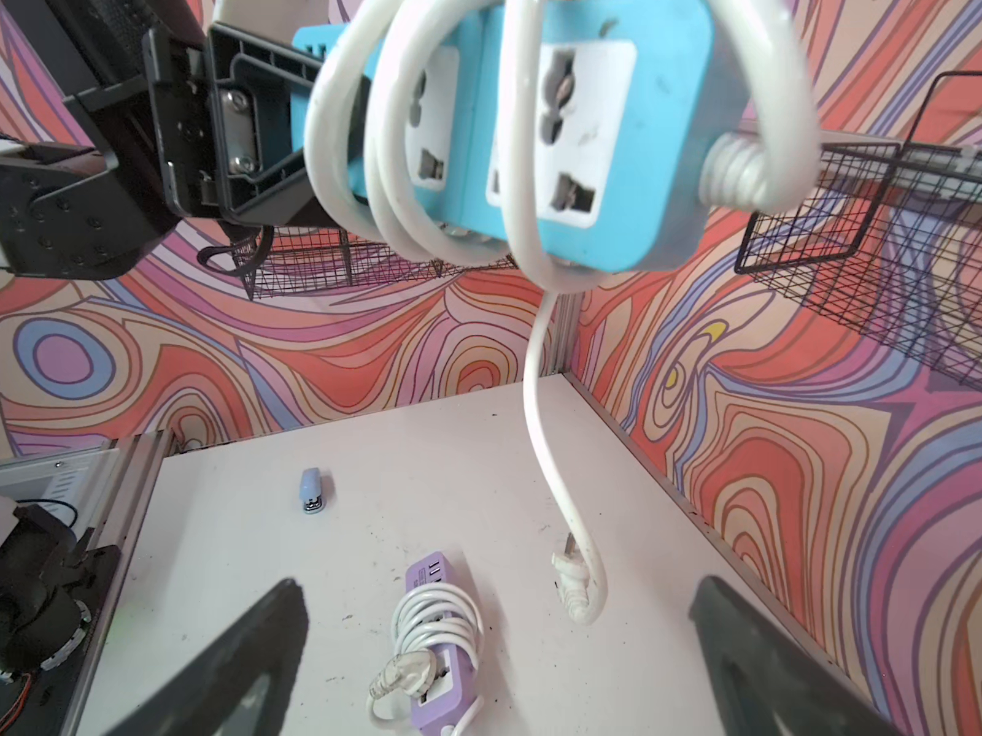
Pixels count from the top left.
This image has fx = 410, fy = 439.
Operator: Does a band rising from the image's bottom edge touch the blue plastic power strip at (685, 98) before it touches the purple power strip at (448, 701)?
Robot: no
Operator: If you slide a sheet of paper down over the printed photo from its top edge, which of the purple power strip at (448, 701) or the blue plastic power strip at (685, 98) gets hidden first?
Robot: the blue plastic power strip
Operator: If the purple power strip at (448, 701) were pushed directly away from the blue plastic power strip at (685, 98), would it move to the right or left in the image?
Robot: left
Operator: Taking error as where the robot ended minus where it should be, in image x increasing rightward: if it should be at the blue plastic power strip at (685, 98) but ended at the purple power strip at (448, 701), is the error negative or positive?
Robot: negative
